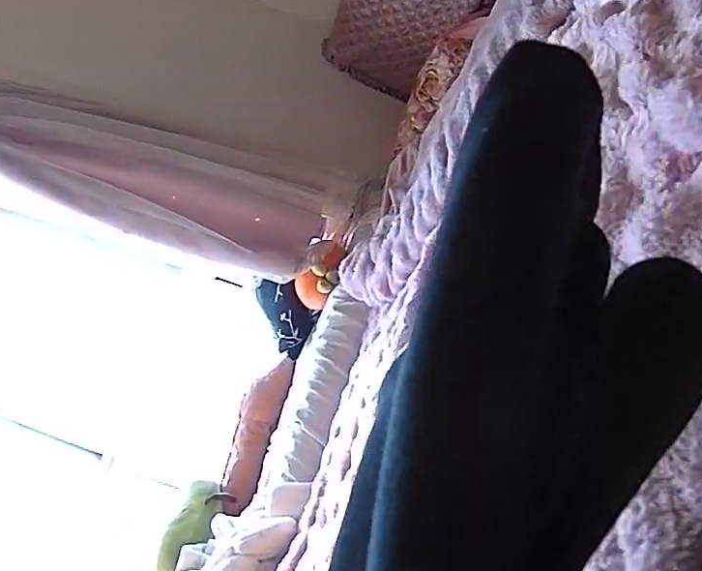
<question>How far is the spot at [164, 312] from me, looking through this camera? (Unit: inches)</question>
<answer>approx. 106.0 inches</answer>
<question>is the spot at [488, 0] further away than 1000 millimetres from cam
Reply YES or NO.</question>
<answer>YES</answer>
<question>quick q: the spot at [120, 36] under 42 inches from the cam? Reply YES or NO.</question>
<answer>NO</answer>
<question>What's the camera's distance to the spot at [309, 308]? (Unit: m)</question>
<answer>approx. 2.207 metres</answer>
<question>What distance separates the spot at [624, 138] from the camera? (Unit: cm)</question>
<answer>approx. 37.7 centimetres</answer>
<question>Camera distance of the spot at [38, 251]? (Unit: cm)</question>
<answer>approx. 271.7 centimetres</answer>
